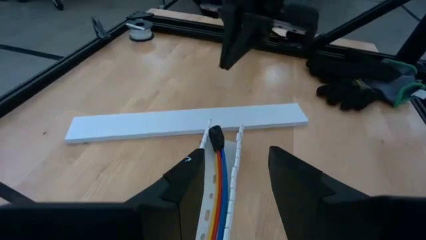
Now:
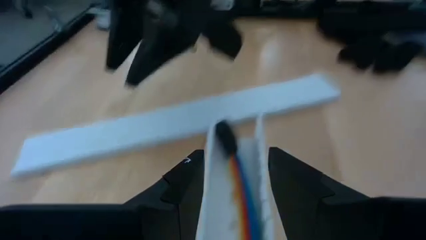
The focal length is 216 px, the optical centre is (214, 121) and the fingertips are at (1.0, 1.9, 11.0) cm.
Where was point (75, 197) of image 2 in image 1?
[105, 164]
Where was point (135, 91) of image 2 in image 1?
[157, 92]
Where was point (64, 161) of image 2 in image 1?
[99, 138]
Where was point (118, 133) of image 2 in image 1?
[140, 123]
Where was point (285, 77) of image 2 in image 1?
[272, 101]
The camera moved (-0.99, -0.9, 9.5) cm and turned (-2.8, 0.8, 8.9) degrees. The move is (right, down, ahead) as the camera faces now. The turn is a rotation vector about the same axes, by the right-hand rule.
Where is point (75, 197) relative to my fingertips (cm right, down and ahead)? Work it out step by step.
Match in image 1: (105, 164)
Lens distortion: small
Corrected for the turn = (105, 164) rotated by (2.8, -0.8, -8.9) degrees = (110, 170)
Disparity in x = 110 − 75 = 35 px
Pixels from centre = 110 − 214 = -104 px
Depth = (focal length × move right − pixels from centre × move ahead) ÷ disparity = (216 × (-0.99) − (-104) × 9.5) ÷ 35 = (-213.84 − (-988)) ÷ 35 = 774.16 ÷ 35 = 22.1 cm
Right of the camera ≈ -14.4 cm
Down from the camera ≈ 7.8 cm
From the fingertips = (right, down, depth) − fingertips = (-14.4, 7.8, 22.1) − (1.0, 1.9, 11.0) = (-15.4, 5.9, 11.1) cm
If I closed now, would that point be between the fingertips? no
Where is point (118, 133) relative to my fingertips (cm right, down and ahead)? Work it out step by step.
Match in image 1: (140, 123)
Lens distortion: small
Corrected for the turn = (140, 123) rotated by (2.8, -0.8, -8.9) degrees = (137, 124)
Disparity in x = 137 − 118 = 19 px
Pixels from centre = 137 − 214 = -77 px
Depth = (focal length × move right − pixels from centre × move ahead) ÷ disparity = (216 × (-0.99) − (-77) × 9.5) ÷ 19 = (-213.84 − (-731.5)) ÷ 19 = 517.66 ÷ 19 = 27.2 cm
Right of the camera = (x − centre x) × depth ÷ focal length = (118 − 214) × 27.2 ÷ 216 = -12.1 cm
Down from the camera = (y − centre y) × depth ÷ focal length = (133 − 121) × 27.2 ÷ 216 = 1.5 cm
From the fingertips = (right, down, depth) − fingertips = (-12.1, 1.5, 27.2) − (1.0, 1.9, 11.0) = (-13.1, -0.4, 16.2) cm
If I closed now, would that point be between the fingertips? no
